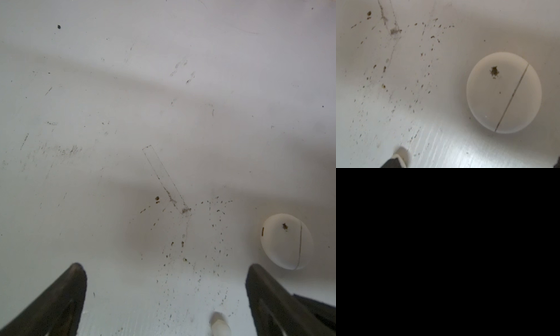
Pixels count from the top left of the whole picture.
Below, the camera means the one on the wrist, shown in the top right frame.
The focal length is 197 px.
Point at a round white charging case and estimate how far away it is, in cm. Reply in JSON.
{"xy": [504, 92], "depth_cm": 12.5}
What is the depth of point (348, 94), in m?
0.18
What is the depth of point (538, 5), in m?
0.14
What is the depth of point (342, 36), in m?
0.18
